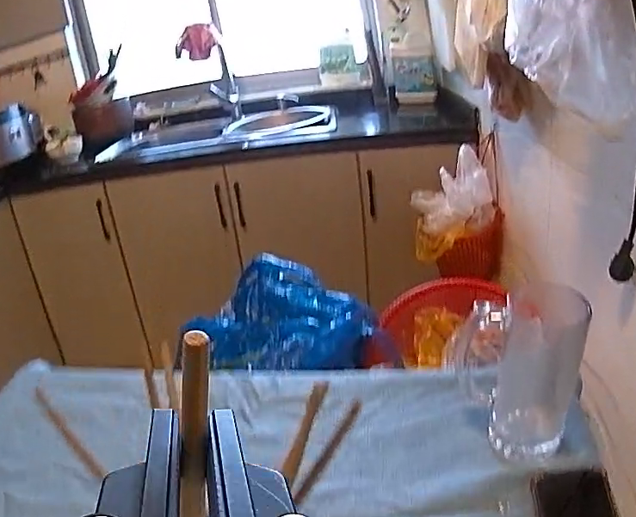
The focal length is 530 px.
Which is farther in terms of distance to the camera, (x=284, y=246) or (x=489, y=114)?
(x=284, y=246)

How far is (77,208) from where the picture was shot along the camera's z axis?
147.9 centimetres

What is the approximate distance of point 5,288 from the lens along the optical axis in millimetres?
1431

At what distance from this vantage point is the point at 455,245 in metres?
1.206

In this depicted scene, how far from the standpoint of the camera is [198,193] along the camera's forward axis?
1.457 m

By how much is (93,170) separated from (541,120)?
1.204 m

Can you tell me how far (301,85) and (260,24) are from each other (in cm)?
27.9

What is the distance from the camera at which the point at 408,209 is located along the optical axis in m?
1.456

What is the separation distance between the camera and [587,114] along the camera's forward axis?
544mm

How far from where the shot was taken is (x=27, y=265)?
1565 mm

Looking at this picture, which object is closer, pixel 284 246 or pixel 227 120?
pixel 284 246

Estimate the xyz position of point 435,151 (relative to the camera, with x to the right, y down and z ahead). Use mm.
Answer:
(328, -285, 1392)

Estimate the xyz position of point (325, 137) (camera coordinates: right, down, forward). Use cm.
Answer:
(2.9, -32.5, 140.6)

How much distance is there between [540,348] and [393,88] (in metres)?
1.470

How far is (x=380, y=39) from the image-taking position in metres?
1.720

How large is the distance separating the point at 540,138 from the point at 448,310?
0.366 metres

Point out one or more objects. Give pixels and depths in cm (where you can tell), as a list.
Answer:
- cloth [409,492]: 44.1 cm
- clear glass jug [537,373]

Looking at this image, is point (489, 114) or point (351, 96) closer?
point (489, 114)
